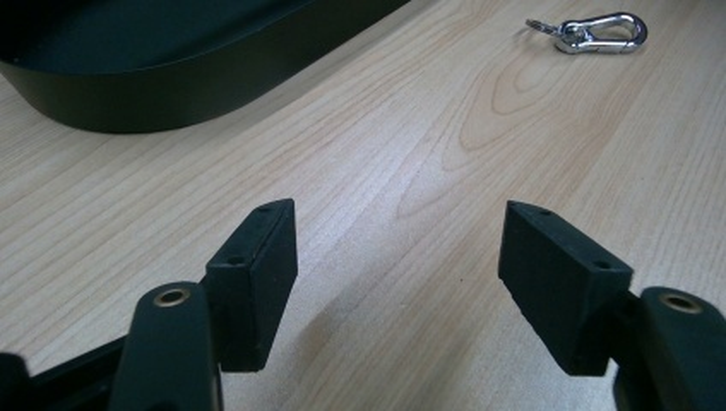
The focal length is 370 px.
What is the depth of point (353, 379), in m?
0.107
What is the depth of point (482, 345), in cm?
11.3
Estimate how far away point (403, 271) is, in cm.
12.7
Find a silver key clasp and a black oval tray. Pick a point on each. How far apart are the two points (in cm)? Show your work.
Silver key clasp: pixel (576, 41), depth ~ 19.3 cm
Black oval tray: pixel (177, 48), depth ~ 19.7 cm
Offset in the image plane ~ 21.1 cm
Depth offset = 19.7 - 19.3 = 0.4 cm
Distance = sqrt(offset in the image plane**2 + depth offset**2) = sqrt(21.1**2 + 0.4**2) = 21.1 cm
